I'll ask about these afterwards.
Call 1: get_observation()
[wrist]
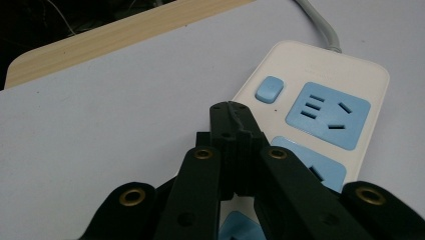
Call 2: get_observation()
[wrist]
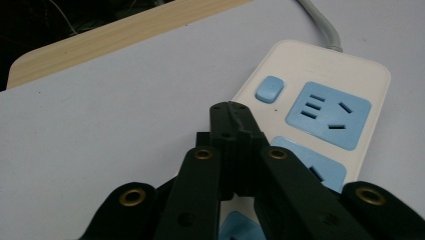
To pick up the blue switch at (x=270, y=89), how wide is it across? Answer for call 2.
0.5 inches

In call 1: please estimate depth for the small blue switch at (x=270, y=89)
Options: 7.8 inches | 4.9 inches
4.9 inches

